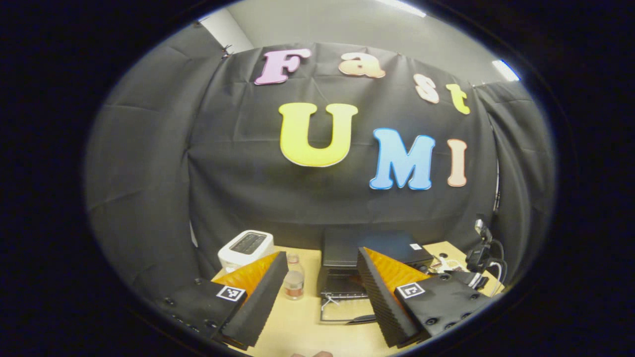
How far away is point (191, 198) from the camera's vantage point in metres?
0.668

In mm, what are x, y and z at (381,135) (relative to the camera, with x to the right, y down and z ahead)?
(297, -245, 673)

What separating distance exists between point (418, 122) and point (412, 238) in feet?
2.080

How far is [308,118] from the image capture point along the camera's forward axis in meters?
0.670

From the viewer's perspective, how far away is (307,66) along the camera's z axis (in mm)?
638

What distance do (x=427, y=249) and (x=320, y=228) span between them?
0.630 m

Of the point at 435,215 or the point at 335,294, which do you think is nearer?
the point at 335,294

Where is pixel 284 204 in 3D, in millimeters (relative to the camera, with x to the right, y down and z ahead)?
(-155, 116, 710)

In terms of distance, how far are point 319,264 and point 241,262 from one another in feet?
1.241

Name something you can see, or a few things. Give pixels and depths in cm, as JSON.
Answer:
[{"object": "black electric oven", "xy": [343, 249], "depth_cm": 44.0}, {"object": "white toaster", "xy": [247, 248], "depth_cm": 44.3}, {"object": "small bottle", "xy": [294, 280], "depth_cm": 35.8}]

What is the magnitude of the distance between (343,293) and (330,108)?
84.1 centimetres

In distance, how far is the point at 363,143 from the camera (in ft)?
2.249

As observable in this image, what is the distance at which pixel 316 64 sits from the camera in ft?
2.073

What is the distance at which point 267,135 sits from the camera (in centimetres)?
67.6

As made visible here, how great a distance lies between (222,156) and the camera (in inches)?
26.10

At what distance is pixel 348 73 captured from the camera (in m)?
0.633

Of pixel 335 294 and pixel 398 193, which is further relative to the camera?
pixel 398 193
